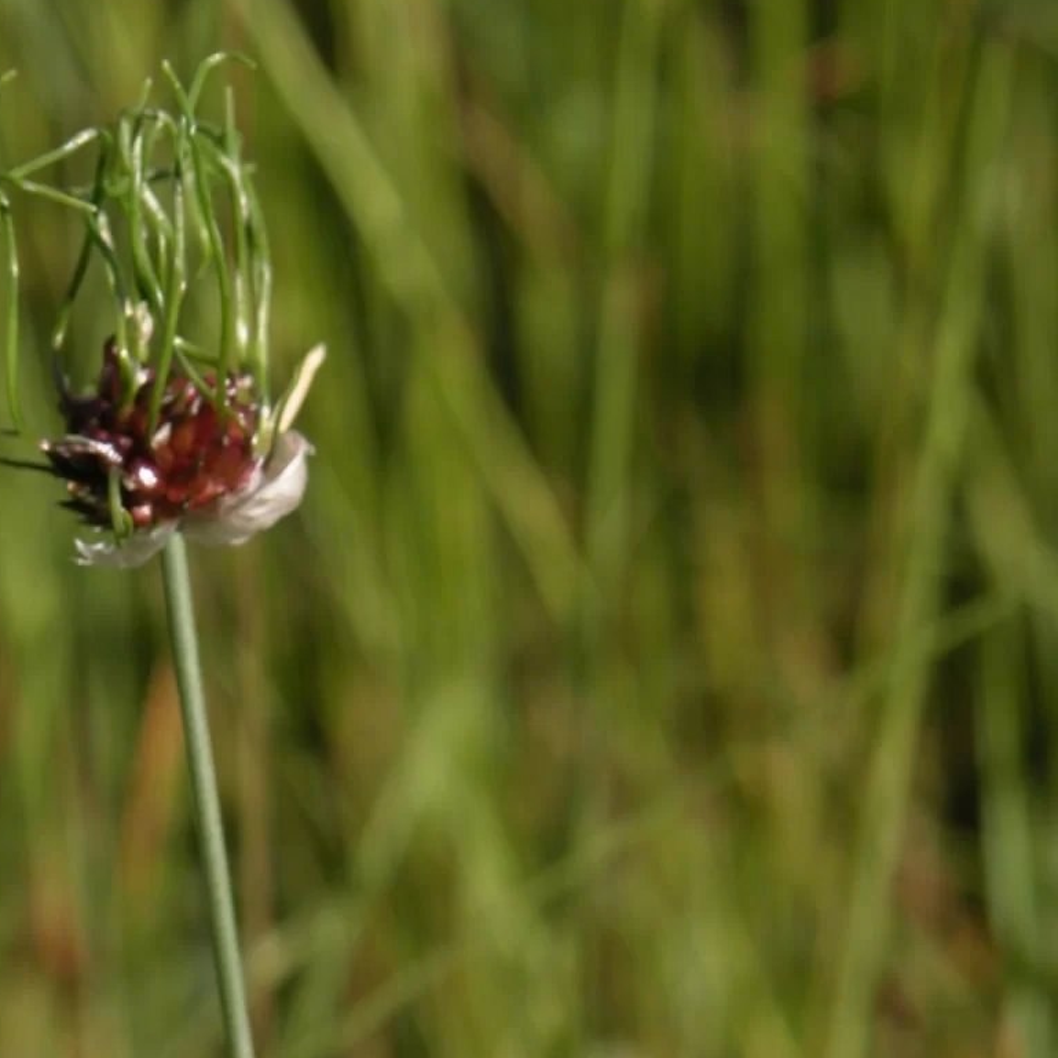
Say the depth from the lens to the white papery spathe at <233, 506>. That's 28.4cm.
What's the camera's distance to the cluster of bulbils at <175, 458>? 28.4cm, roughly.
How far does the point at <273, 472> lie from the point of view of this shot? About 29.0cm.
